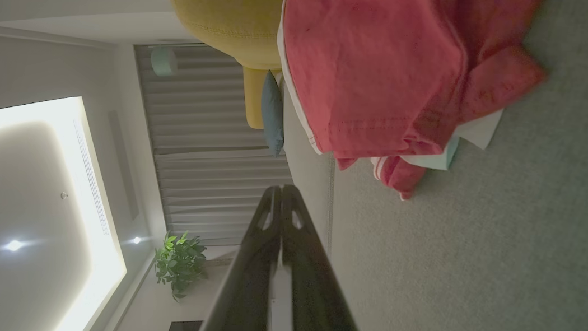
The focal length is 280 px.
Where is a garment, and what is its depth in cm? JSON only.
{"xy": [391, 55], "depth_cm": 14.8}
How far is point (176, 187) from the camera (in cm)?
420.1
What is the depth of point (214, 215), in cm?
440.2
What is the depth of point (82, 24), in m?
1.97
